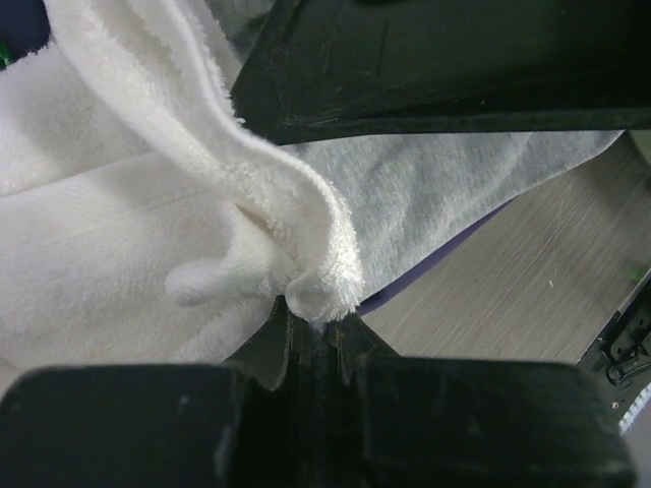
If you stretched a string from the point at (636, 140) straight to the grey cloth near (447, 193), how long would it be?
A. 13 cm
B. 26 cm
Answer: B.
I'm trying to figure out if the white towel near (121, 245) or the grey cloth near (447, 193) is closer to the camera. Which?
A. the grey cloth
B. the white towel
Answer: B.
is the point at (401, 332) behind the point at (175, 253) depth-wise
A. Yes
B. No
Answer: A.
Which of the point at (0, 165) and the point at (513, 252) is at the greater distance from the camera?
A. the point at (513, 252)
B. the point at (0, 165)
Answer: A.
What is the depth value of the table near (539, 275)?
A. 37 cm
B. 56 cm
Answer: A.
